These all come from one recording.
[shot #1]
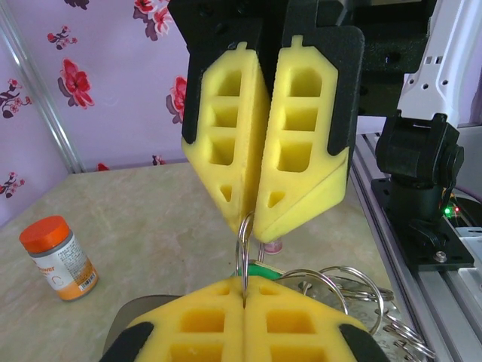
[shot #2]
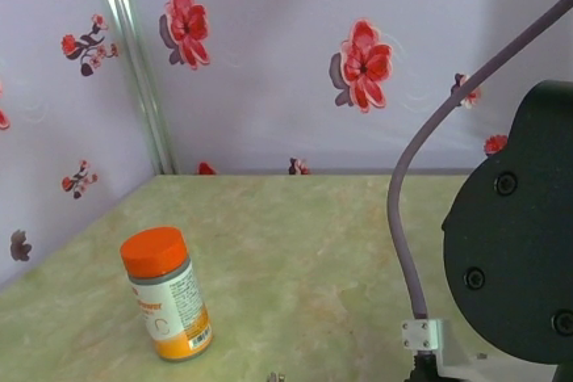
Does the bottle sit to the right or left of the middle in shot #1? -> left
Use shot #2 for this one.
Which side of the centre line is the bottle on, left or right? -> left
